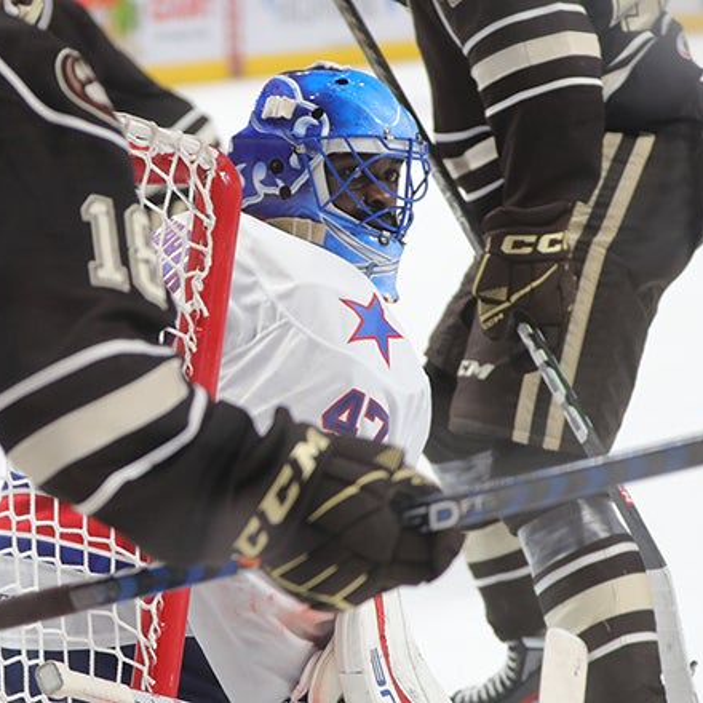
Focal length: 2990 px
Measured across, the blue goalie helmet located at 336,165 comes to 0.24 m.
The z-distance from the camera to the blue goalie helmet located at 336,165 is 3.92 m.
